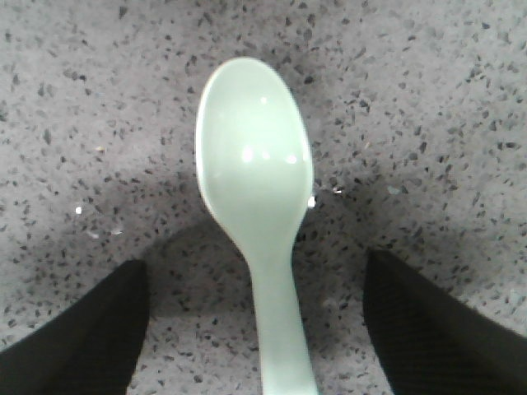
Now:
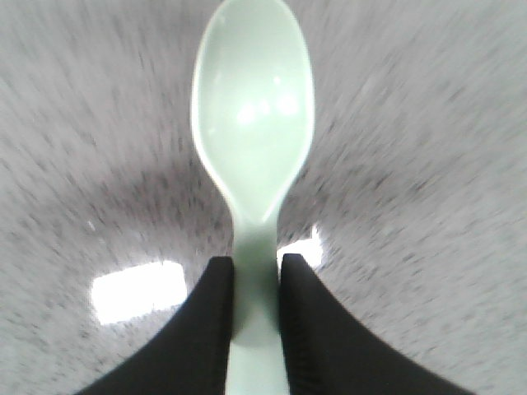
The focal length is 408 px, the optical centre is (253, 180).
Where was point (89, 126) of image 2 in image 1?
[71, 45]
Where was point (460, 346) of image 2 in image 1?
out of view
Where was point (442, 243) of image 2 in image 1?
out of view
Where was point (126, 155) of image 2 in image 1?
[131, 98]
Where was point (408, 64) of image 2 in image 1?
out of view
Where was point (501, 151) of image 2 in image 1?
out of view
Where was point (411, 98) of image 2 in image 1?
out of view
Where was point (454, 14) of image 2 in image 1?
out of view
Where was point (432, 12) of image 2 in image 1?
out of view
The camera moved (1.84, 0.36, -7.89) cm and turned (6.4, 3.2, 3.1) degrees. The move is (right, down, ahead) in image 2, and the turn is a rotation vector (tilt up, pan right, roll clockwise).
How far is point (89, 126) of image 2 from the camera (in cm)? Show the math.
In image 1: (71, 45)
Lens distortion: small
Corrected for the turn = (71, 45) rotated by (-6.4, -3.2, -3.1) degrees = (43, 102)
Parallax in x = 43 - 89 = -46 px
Pixels from centre = 43 - 253 = -210 px
Depth = (focal length · move right - pixels from centre · move ahead) / parallax = (408 · 1.84 - (-210) · (-7.89)) / (-46) = (750.72 - 1656.9) / (-46) = -906.18 / (-46) = 19.7 cm
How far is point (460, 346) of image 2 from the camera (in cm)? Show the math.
In image 1: out of view, so can't triangulate
Depth ≈ 22.0 cm
